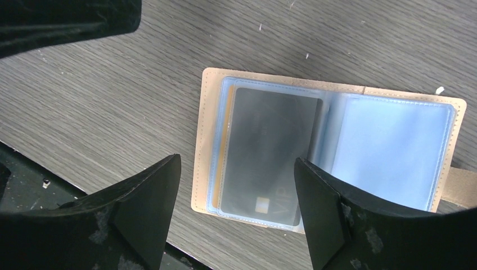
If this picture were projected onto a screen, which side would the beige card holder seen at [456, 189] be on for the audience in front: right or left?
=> right
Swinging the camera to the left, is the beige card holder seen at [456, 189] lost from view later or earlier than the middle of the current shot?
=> earlier
